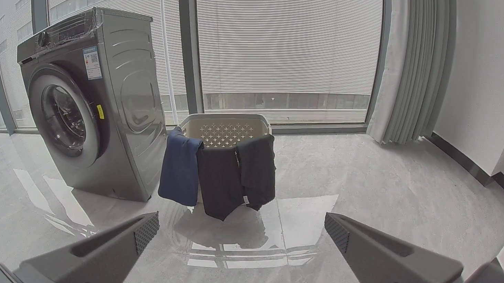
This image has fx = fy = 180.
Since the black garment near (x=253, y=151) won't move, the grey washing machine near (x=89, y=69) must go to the right in the image to meet it.
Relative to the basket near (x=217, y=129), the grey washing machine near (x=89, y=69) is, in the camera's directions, 16 inches to the left, 8 inches up and 15 inches back.
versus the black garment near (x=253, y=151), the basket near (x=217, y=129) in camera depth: farther
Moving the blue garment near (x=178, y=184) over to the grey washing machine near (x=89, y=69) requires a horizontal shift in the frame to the left.
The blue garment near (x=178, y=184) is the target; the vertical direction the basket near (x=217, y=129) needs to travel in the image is down.
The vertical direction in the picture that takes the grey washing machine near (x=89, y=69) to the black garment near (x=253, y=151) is down.
